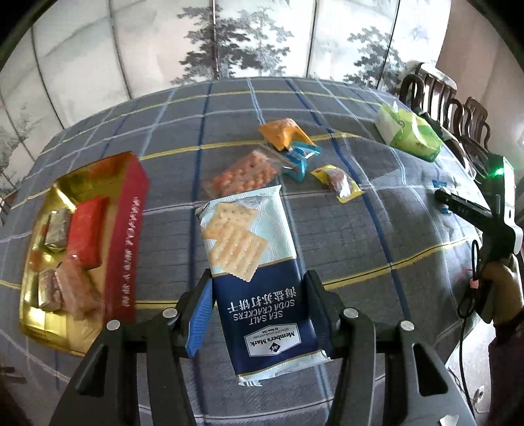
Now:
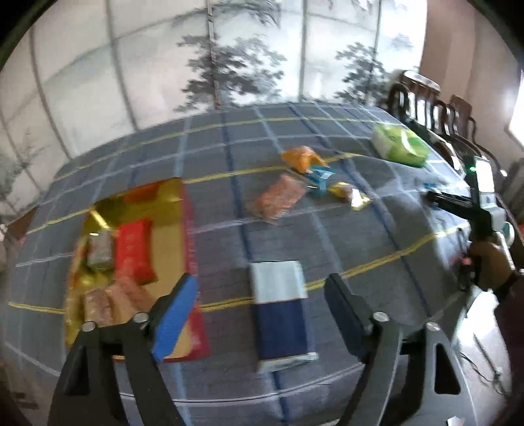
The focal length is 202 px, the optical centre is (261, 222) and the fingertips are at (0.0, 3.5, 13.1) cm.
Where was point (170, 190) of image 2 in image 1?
[125, 165]
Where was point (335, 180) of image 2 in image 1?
[323, 162]
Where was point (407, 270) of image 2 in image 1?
[397, 289]
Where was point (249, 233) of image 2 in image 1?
[198, 219]
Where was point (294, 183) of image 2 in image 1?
[265, 162]
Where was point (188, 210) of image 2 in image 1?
[140, 189]
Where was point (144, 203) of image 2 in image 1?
[103, 179]
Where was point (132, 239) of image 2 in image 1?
[83, 219]
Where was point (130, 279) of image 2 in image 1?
[74, 262]
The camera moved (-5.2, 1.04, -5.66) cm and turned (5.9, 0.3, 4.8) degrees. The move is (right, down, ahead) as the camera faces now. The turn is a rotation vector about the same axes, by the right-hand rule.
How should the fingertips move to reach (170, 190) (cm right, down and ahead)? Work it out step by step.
Match in image 1: (125, 165)
Lens distortion: too large to triangulate
Depth ~ 28.3 cm
Right of the camera ~ -13.9 cm
Down from the camera ~ -4.9 cm
Offset = (right, down, depth) - fingertips = (-13.9, -4.9, 28.3) - (0.0, 3.5, 13.1) = (-13.9, -8.4, 15.2) cm
Between the fingers? no
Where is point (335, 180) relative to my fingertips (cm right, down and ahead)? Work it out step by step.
Match in image 1: (323, 162)
Lens distortion: too large to triangulate
Depth ~ 33.3 cm
Right of the camera ~ 13.1 cm
Down from the camera ~ -7.5 cm
Offset = (right, down, depth) - fingertips = (13.1, -7.5, 33.3) - (0.0, 3.5, 13.1) = (13.1, -11.0, 20.2) cm
Between the fingers? no
